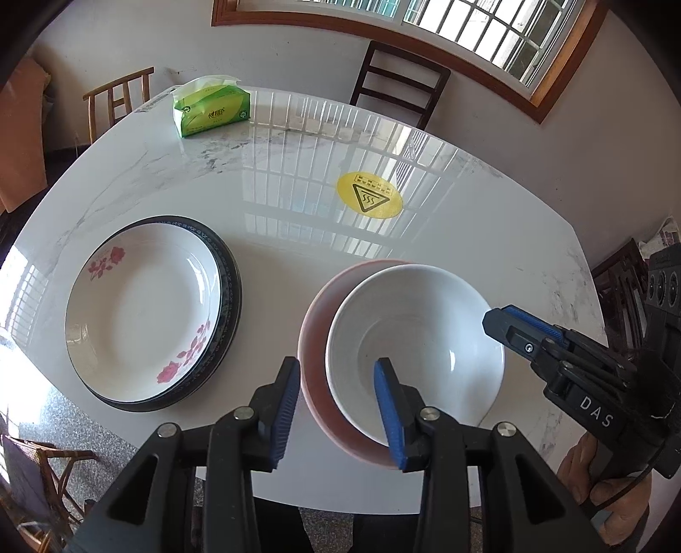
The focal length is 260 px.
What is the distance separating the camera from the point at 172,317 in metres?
0.199

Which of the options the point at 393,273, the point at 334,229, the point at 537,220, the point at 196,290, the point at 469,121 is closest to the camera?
the point at 393,273

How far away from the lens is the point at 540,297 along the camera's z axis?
343mm

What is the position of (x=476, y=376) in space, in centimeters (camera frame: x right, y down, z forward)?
(10.6, 6.2, 17.0)

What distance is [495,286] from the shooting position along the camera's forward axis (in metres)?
0.322

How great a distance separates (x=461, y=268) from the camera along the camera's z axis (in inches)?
12.56

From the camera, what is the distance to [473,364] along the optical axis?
17.6 centimetres

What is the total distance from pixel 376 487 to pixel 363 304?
0.167 m

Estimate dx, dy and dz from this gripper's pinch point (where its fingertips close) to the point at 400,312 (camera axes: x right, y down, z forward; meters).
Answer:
(0.047, -0.022, 0.055)

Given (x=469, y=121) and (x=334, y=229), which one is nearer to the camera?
(x=334, y=229)

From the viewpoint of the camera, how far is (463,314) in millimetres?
180

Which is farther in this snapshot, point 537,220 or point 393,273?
point 537,220

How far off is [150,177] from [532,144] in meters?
1.419

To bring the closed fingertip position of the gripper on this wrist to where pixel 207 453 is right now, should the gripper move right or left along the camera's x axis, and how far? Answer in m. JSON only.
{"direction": "left", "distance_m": 0.036}

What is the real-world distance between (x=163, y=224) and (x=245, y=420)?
0.724 feet

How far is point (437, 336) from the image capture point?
7.51 inches

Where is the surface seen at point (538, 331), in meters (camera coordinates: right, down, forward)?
(0.113, 0.021, 0.113)

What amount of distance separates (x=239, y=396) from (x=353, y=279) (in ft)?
0.442

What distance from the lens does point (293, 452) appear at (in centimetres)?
18.6

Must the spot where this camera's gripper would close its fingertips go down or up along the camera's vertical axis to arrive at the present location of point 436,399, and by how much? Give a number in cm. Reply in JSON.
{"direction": "down", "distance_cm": 4.5}

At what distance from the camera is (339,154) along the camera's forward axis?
0.375 m

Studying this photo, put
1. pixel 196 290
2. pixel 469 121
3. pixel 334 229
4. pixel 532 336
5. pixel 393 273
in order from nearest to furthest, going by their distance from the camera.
pixel 532 336, pixel 393 273, pixel 196 290, pixel 334 229, pixel 469 121

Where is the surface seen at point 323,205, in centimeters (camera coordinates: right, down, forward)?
(-1.6, -11.1, 31.3)

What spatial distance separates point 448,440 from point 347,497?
0.575 feet

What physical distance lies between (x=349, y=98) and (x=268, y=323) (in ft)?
3.471

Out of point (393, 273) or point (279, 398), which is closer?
point (279, 398)

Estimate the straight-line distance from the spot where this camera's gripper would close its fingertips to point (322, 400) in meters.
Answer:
0.028
